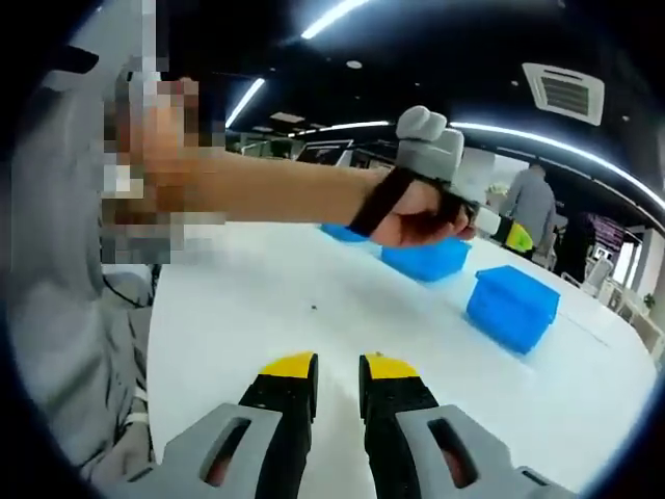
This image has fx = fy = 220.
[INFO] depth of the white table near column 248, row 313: 7 in
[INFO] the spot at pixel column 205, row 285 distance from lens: 8 in
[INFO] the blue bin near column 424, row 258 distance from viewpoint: 12 in
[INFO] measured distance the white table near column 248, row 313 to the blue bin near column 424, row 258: 10 in
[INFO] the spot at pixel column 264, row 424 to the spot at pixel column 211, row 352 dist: 4 in
